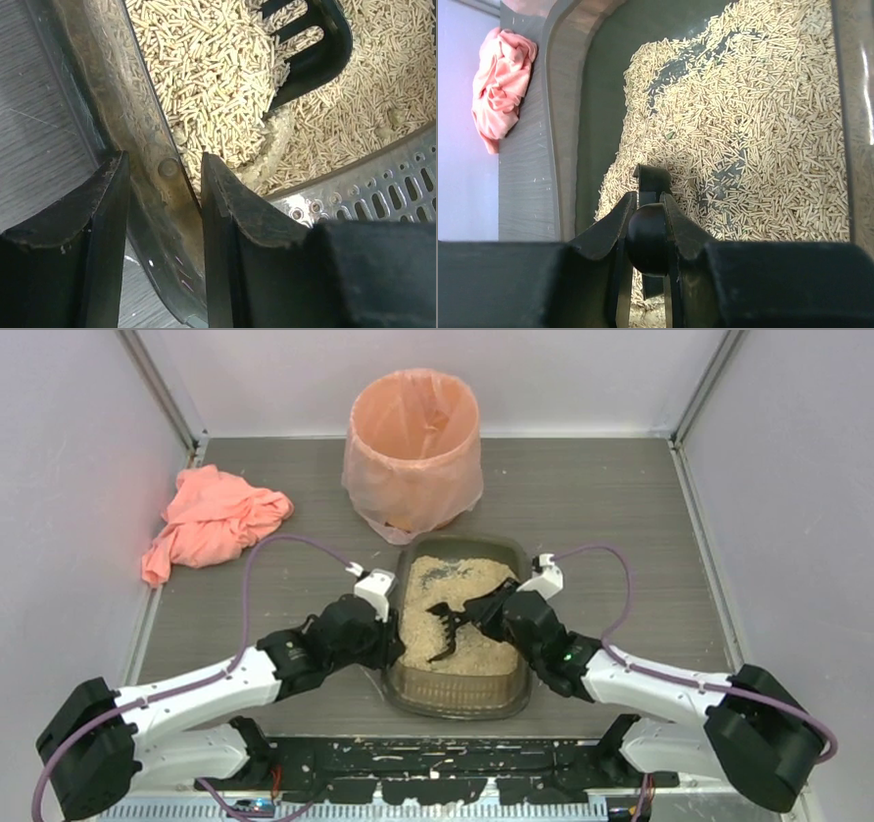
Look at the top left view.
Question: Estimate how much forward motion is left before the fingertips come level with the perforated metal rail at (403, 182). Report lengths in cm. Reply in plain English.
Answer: The axial distance from the jaws to the perforated metal rail at (403, 182) is 0.8 centimetres.

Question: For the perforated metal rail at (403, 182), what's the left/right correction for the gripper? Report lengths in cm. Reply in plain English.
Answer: In the left-right direction, the perforated metal rail at (403, 182) is displaced from the claw by 11.2 centimetres right.

